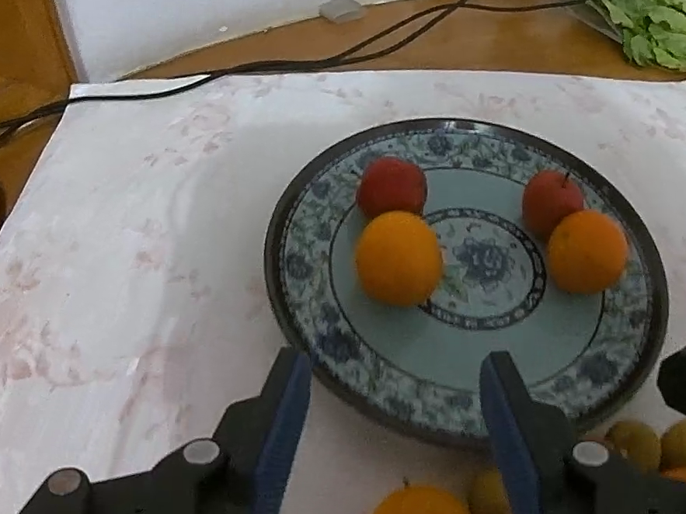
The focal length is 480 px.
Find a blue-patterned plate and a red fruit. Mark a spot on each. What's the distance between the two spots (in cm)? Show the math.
Blue-patterned plate: pixel (409, 366), depth ≈ 17.2 cm
Red fruit: pixel (391, 183), depth ≈ 20.0 cm
Difference across the image ≈ 7.1 cm
Depth difference = 20.0 − 17.2 = 2.8 cm
Straight-line distance = √(difference across the image² + depth difference²) = √(7.1² + 2.8²) = 7.6 cm
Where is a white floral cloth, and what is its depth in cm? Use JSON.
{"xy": [120, 320], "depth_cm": 17.9}
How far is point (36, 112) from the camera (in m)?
0.280
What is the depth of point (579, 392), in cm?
16.2
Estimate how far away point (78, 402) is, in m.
0.152
